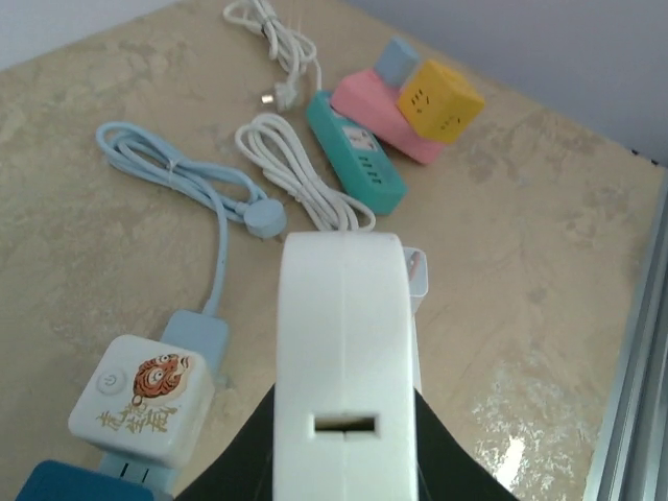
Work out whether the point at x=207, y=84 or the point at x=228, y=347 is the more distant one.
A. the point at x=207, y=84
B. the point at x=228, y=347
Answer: A.
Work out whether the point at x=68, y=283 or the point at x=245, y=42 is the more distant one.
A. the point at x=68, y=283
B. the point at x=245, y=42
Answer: B.
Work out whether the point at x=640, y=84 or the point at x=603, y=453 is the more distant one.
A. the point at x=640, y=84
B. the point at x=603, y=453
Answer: A.
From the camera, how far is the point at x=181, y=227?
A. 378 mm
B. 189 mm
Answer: A.
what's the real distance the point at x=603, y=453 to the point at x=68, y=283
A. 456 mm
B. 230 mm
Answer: A.
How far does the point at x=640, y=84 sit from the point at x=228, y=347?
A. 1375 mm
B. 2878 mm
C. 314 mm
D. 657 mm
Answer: D.
